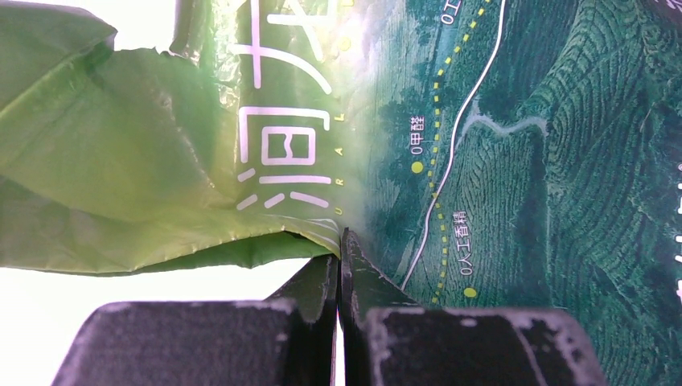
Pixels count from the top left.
Prompt: Where along the depth axis is the spot at (527, 258), counting from the camera (inches)? A rough figure will do. Number only.
Response: 5

Prompt: I'm checking: the spot at (194, 178) further than 3.4 inches from the camera? Write 1 for yes and 0 for no.
Response: 1

Prompt: Give the depth of the spot at (82, 108) relative to the camera. Measure in inches. A rough figure will do. Number only.
Response: 6

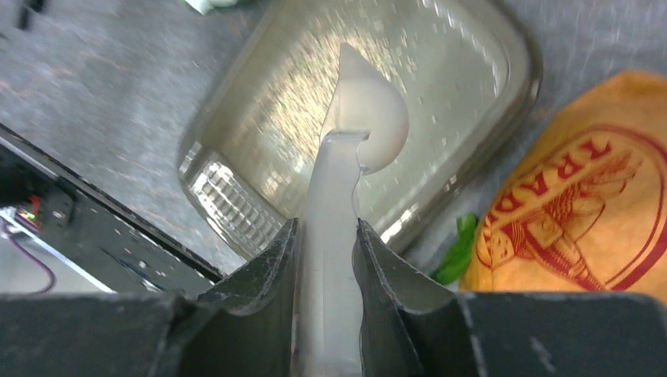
Prompt: Where along the depth axis is the spot at (471, 124), counting from the camera (inches)? A rough figure will do. Number only.
Response: 15

Prompt: I'm checking: the spot at (263, 315) further than 4 inches from the camera? Write 1 for yes and 0 for no.
Response: 0

Prompt: Give the depth of the spot at (430, 297) relative to the camera. Measure in inches. A rough figure will do. Number only.
Response: 3

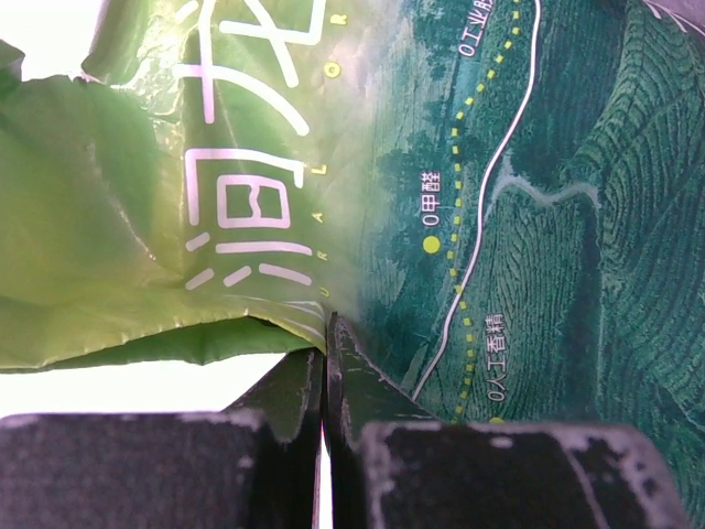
Prompt: Where along the depth axis is the spot at (399, 230), counting from the camera (inches)? A rough figure will do. Number only.
Response: 6

Prompt: I'm checking: the spot at (305, 34) further than 10 inches from the camera? Write 1 for yes and 0 for no.
Response: 0

Prompt: Give the depth of the spot at (250, 283) relative to the camera. Measure in inches. A rough figure will do. Number only.
Response: 6

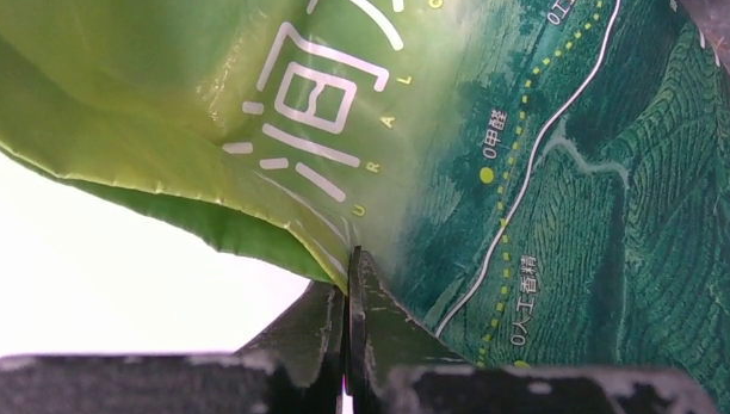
Prompt: Where along the depth axis is the spot at (664, 119), counting from the camera (inches)? A rough figure will do. Number only.
Response: 6

Prompt: I'm checking: the spot at (446, 175) further than 3 inches from the camera? Write 1 for yes and 0 for no.
Response: 1

Prompt: Give the depth of the spot at (218, 57) relative to the camera. Measure in inches. A rough figure will do. Number only.
Response: 5

